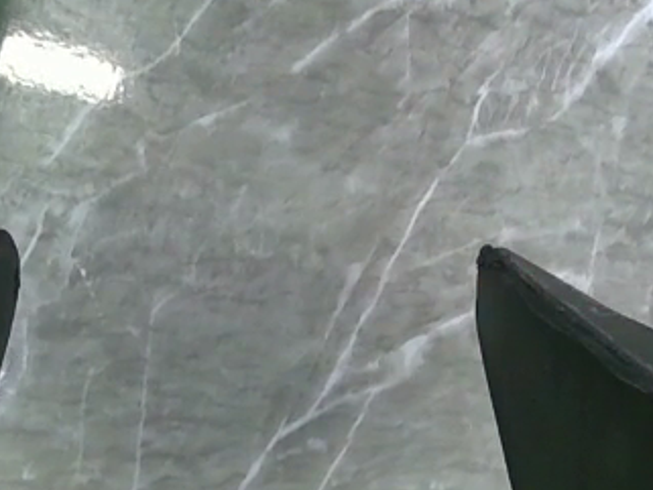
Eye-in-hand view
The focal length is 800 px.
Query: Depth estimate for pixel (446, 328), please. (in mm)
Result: 355
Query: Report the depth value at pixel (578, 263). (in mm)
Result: 371
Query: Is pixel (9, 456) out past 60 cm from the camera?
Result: No
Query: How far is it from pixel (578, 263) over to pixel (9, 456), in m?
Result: 0.255
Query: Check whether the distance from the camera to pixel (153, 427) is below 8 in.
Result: No
